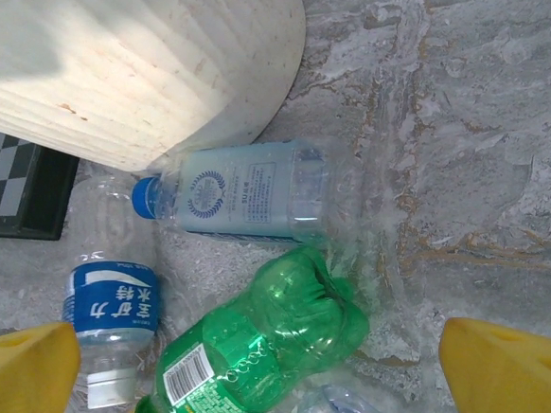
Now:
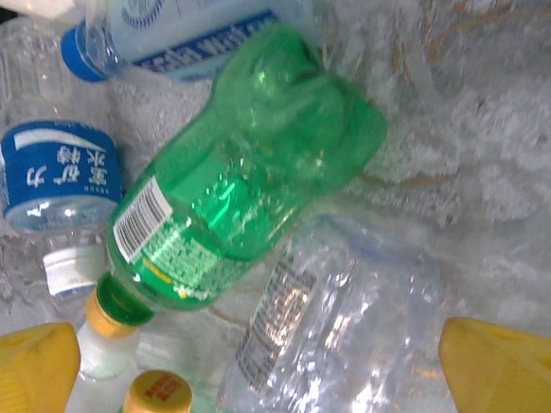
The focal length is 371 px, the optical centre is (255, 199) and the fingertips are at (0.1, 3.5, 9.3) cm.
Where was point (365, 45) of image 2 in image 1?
[359, 250]
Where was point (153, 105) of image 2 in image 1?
[191, 252]
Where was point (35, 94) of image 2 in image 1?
[106, 240]
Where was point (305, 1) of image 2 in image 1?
[318, 235]
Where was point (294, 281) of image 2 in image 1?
out of view
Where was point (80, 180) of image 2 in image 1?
[131, 314]
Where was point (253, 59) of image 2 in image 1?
[280, 276]
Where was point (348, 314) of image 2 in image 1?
out of view
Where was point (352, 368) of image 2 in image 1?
out of view
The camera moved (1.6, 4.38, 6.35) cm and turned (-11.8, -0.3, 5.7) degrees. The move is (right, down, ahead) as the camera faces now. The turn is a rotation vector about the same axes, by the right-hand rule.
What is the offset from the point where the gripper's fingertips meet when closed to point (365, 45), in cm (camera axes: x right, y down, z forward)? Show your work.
Match in image 1: (359, 250)
Lens distortion: small
Without the rotation = (359, 250) rotated by (11.8, 0.3, -5.7) degrees = (361, 163)
Disparity in y = 163 − 45 = 118 px
Pixels from centre = 163 − 199 = -36 px
Depth = (focal length × move down − pixels from centre × move ahead) ÷ disparity = (371 × 4.38 − (-36) × 6.35) ÷ 118 = (1624.98 − (-228.6)) ÷ 118 = 1853.58 ÷ 118 = 15.7 cm
Right of the camera = (x − centre x) × depth ÷ focal length = (365 − 255) × 15.7 ÷ 371 = 4.7 cm
Down from the camera = (y − centre y) × depth ÷ focal length = (45 − 199) × 15.7 ÷ 371 = -6.5 cm
From the fingertips = (right, down, depth) − fingertips = (4.7, -6.5, 15.7) − (0.1, 3.5, 9.3) = (4.6, -10.0, 6.4) cm
Between the fingers? no
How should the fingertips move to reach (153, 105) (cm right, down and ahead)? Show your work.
Match in image 1: (191, 252)
Lens distortion: small
Without the rotation = (191, 252) rotated by (11.8, 0.3, -5.7) degrees = (195, 181)
Disparity in y = 181 − 105 = 76 px
Pixels from centre = 181 − 199 = -18 px
Depth = (focal length × move down − pixels from centre × move ahead) ÷ disparity = (371 × 4.38 − (-18) × 6.35) ÷ 76 = (1624.98 − (-114.3)) ÷ 76 = 1739.28 ÷ 76 = 22.9 cm
Right of the camera = (x − centre x) × depth ÷ focal length = (153 − 255) × 22.9 ÷ 371 = -6.3 cm
Down from the camera = (y − centre y) × depth ÷ focal length = (105 − 199) × 22.9 ÷ 371 = -5.8 cm
From the fingertips = (right, down, depth) − fingertips = (-6.3, -5.8, 22.9) − (0.1, 3.5, 9.3) = (-6.4, -9.3, 13.6) cm
Between the fingers? no
